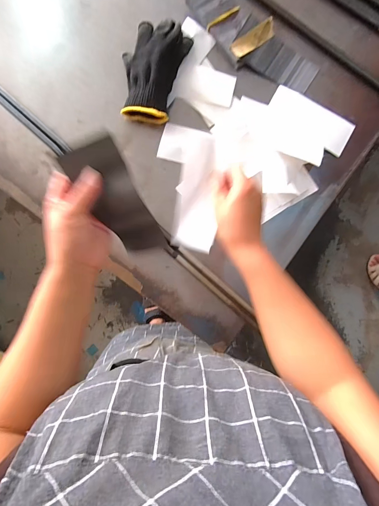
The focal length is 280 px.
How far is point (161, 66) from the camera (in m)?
0.467
